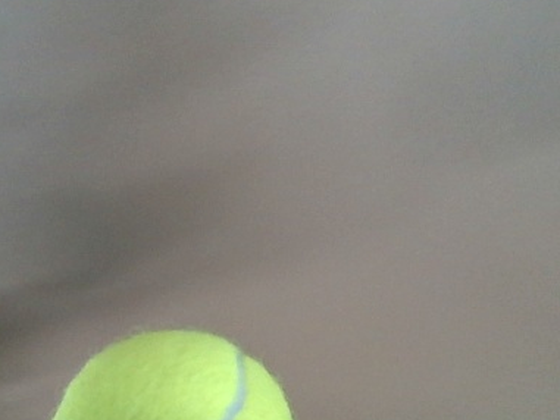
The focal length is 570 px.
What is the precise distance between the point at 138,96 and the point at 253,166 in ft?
0.24

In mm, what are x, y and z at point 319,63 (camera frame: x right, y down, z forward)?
(19, -73, 297)

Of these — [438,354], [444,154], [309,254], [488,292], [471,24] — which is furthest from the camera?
[438,354]

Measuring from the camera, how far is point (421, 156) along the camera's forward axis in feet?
1.07

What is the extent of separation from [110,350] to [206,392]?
0.03 meters

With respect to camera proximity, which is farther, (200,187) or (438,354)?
(438,354)

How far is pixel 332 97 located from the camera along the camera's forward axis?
0.31 meters

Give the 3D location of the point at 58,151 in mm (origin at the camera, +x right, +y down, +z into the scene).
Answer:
(-125, -33, 311)

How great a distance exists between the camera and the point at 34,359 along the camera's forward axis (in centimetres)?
39.0

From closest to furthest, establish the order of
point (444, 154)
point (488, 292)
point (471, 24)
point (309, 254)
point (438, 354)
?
1. point (471, 24)
2. point (444, 154)
3. point (309, 254)
4. point (488, 292)
5. point (438, 354)

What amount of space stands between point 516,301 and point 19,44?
33.4 centimetres

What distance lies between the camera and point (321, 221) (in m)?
0.34

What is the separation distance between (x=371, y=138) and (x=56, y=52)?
6.71 inches

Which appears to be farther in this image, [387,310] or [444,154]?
[387,310]

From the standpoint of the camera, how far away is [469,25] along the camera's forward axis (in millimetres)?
293

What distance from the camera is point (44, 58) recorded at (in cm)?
28.5

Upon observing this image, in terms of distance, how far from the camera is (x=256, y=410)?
0.422 feet

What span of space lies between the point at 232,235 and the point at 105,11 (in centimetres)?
14.4

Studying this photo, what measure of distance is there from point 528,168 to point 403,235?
0.08 metres

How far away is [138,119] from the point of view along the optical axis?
1.002 ft

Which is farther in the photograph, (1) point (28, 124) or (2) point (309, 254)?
(2) point (309, 254)

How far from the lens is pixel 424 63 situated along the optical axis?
0.30 m

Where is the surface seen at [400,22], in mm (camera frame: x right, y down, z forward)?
(56, -89, 289)
